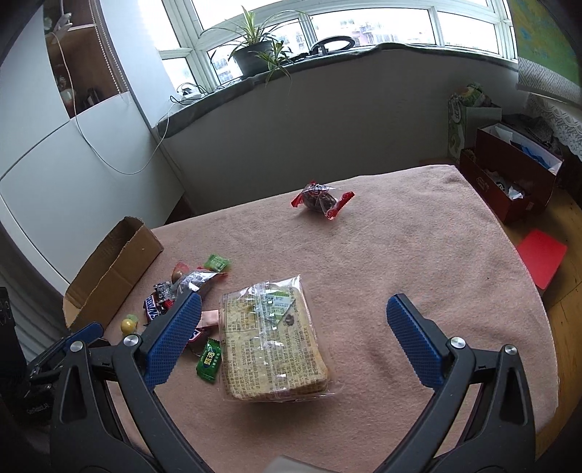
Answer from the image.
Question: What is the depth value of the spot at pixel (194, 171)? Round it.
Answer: approximately 83 centimetres

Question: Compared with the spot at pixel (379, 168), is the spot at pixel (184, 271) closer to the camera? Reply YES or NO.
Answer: YES

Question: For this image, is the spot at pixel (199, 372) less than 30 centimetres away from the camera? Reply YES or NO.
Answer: YES

